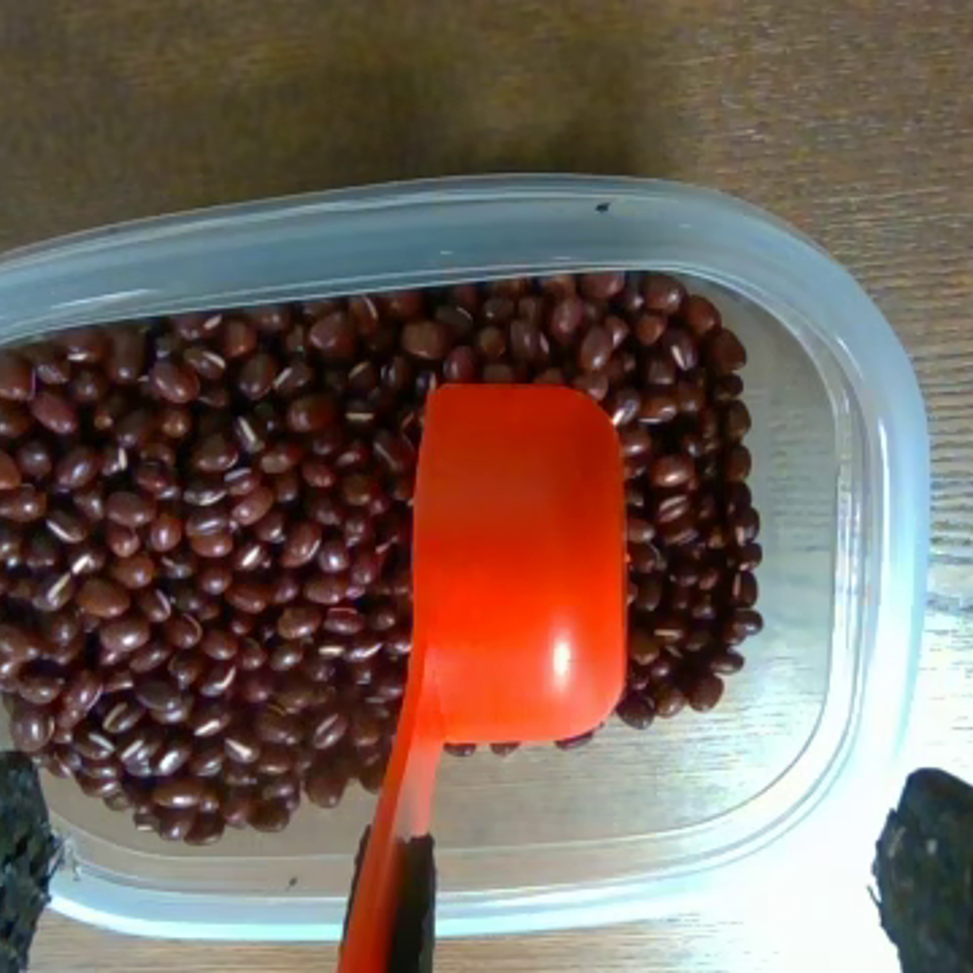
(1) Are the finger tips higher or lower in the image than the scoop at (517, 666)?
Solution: lower
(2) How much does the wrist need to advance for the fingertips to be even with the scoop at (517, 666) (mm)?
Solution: 32 millimetres
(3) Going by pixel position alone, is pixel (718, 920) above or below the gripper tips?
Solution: below
